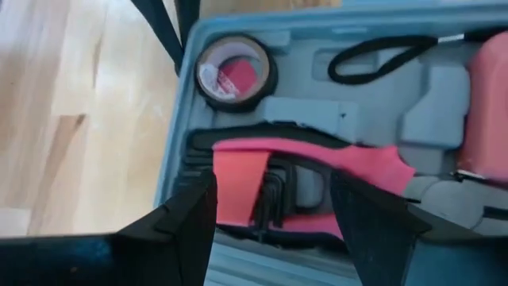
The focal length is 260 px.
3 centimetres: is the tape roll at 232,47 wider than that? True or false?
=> True.
